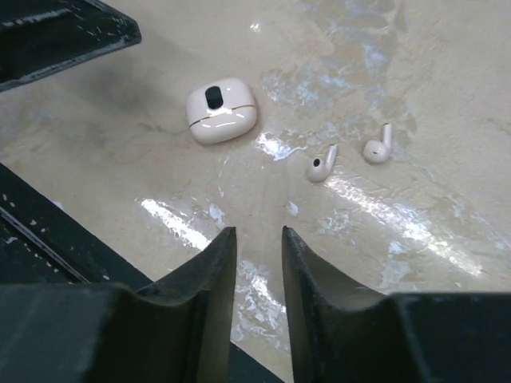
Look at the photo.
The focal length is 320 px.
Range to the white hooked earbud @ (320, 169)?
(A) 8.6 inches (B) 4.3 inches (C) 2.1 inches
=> A
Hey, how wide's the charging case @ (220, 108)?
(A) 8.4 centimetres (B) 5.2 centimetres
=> B
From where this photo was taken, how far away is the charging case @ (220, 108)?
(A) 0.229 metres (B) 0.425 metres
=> A
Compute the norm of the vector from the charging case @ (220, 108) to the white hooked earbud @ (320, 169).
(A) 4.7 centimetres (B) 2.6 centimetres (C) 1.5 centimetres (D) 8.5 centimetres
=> D
